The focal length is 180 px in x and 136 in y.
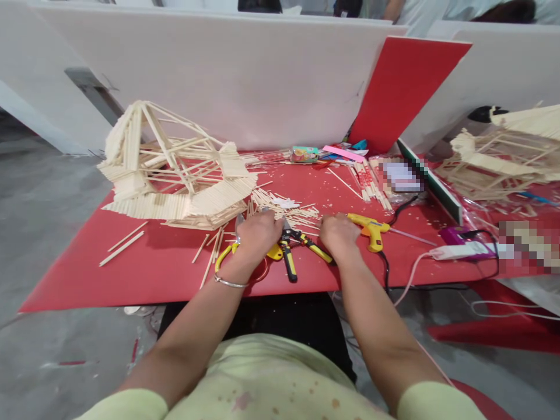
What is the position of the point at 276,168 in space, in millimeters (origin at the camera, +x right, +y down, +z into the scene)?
(-14, -188, 624)

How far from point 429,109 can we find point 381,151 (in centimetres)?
20.3

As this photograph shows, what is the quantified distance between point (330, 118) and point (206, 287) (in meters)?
0.683

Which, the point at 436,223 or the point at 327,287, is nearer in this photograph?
the point at 327,287

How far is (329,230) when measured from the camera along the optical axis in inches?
14.70

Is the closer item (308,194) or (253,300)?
(253,300)

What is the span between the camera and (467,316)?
97.1 cm

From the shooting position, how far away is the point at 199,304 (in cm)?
26.7

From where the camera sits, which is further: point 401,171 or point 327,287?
point 401,171

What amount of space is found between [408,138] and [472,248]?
0.546 metres

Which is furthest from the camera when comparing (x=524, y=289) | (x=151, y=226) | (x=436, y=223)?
(x=524, y=289)

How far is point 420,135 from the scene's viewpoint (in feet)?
2.193

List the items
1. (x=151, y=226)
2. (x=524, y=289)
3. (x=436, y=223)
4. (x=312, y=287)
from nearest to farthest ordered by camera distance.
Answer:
(x=312, y=287) < (x=151, y=226) < (x=436, y=223) < (x=524, y=289)

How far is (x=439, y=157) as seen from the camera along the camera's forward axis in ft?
2.276

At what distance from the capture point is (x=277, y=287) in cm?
37.1

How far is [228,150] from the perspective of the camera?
1.350ft

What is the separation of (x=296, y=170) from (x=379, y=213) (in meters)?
0.312

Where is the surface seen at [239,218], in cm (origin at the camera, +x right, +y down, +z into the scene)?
(-10.2, 2.8, 45.7)

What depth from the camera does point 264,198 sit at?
1.686 ft

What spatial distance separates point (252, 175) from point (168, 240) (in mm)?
278

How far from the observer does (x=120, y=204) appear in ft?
0.920

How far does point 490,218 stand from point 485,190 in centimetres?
10.6

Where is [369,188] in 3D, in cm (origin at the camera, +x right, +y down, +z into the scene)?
(26.9, -8.4, 56.1)
